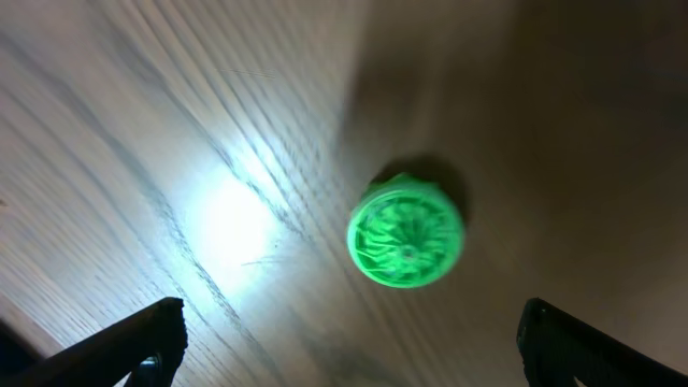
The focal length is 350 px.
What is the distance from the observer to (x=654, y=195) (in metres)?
0.166

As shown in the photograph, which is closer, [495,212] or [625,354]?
[625,354]

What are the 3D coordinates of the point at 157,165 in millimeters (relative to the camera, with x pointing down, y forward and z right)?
(-15, 177, -96)

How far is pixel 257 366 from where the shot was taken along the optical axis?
0.218 metres

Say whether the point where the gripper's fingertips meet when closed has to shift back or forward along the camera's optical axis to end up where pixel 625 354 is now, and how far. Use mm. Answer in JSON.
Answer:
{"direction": "back", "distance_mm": 30}

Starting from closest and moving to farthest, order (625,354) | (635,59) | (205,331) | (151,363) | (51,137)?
(625,354), (151,363), (635,59), (51,137), (205,331)

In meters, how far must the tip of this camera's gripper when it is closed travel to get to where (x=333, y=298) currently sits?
0.105

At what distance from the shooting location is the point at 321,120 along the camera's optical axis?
0.164 metres

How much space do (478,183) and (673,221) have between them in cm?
9.8

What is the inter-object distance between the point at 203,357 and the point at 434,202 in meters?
0.175

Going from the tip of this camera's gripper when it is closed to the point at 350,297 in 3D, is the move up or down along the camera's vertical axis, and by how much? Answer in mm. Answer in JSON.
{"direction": "down", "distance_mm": 24}

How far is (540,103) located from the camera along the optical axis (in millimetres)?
156

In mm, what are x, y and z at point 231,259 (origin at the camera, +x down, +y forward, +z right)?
(36, 193, -64)

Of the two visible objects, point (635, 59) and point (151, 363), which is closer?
point (151, 363)

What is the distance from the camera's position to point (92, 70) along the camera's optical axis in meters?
0.163

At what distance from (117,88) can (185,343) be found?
0.130 meters

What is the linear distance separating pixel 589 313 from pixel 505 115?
0.403 ft

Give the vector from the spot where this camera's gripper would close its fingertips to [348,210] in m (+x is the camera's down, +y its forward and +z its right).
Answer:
(-0.026, 0.084, 0.002)

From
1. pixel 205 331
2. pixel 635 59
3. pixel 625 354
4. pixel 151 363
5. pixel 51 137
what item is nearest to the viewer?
pixel 625 354

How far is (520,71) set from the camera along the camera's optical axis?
0.152 metres

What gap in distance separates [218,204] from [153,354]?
0.346 ft

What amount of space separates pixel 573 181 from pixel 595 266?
0.165 feet

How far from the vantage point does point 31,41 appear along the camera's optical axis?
0.527 ft

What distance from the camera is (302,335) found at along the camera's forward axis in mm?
207

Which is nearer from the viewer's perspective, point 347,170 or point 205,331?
point 347,170

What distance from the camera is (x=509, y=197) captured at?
17.1 cm

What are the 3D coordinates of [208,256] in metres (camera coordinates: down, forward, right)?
(0.034, 0.193, -0.077)
